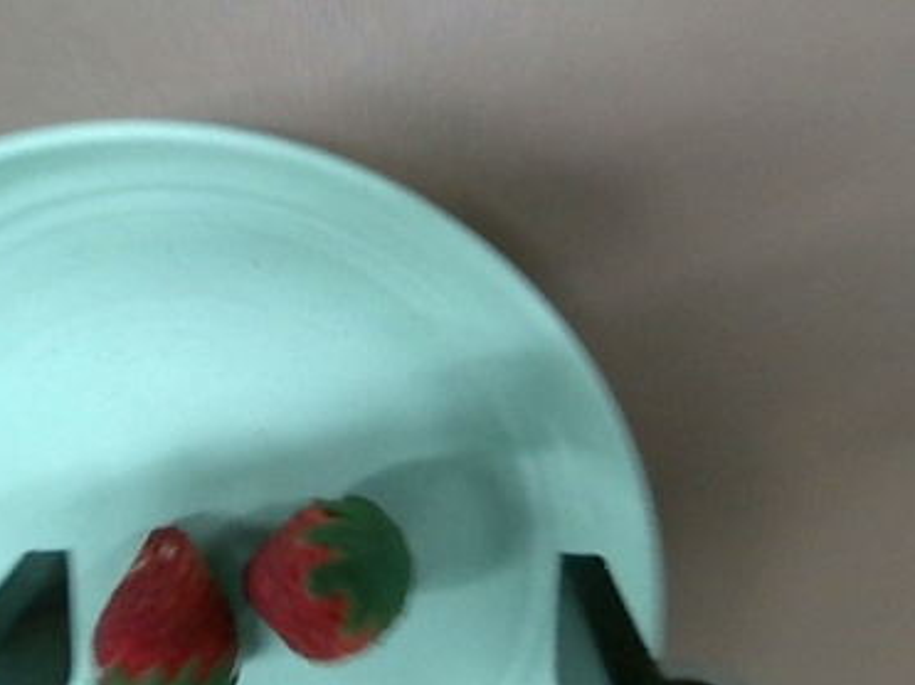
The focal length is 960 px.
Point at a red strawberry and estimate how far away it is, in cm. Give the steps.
Position in the image: (331, 572)
Endpoints: (277, 630), (394, 524)
Size in the image = √((394 − 277)² + (630 − 524)²) = 158 px
True size ≈ 3.1 cm
Depth = focal length × true size / size in the image = 960 × 3.1 / 158 = 18.8 cm
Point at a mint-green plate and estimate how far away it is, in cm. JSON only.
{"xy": [85, 336], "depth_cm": 20.2}
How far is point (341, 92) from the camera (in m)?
0.20
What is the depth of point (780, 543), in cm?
20.7
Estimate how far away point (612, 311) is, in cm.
20.0
